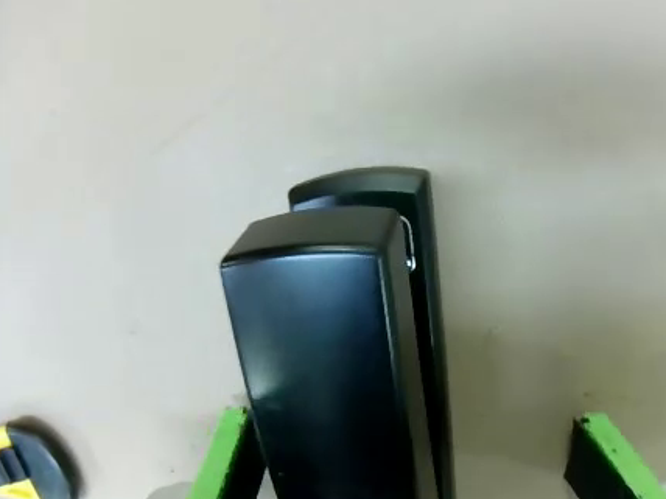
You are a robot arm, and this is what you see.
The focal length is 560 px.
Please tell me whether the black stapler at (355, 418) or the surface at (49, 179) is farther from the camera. The surface at (49, 179)
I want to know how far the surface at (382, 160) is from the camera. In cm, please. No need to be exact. 13 cm
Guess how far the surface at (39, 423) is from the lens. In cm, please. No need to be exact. 18 cm
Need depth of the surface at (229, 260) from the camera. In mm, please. 89 mm
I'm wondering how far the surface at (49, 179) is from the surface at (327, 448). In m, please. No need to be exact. 0.12 m
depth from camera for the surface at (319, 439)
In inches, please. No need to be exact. 4 in
